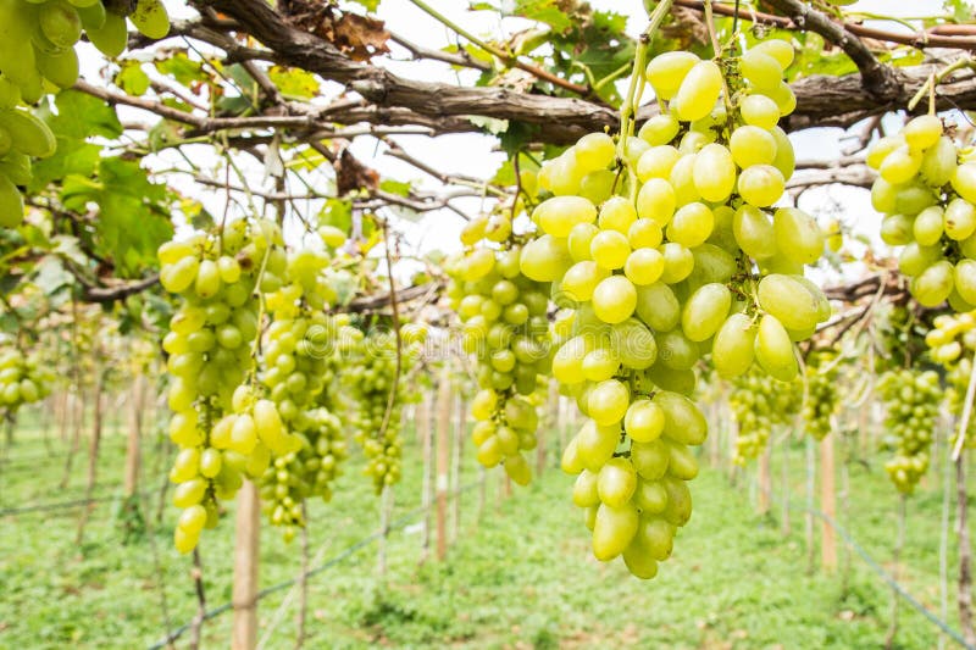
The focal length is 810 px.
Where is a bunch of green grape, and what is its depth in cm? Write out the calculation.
Position in the image: (670, 282)
Endpoints: (608, 560), (728, 59)
Size in pixels = sqrt((728 - 608)^2 + (560 - 59)^2) = 515 px
Actual size ≈ 26.0 cm
Distance from the camera = focal length * actual size / size in pixels = 810 * 26.0 / 515 = 40.9 cm
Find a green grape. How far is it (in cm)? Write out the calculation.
Position in the image: (215, 371)
Endpoints: (188, 551), (227, 225)
Size in pixels = sqrt((227 - 188)^2 + (551 - 225)^2) = 328 px
Actual size ≈ 26.0 cm
Distance from the camera = focal length * actual size / size in pixels = 810 * 26.0 / 328 = 64.2 cm
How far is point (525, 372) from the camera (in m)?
0.629
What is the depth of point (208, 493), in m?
0.635
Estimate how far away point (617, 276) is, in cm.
40.8
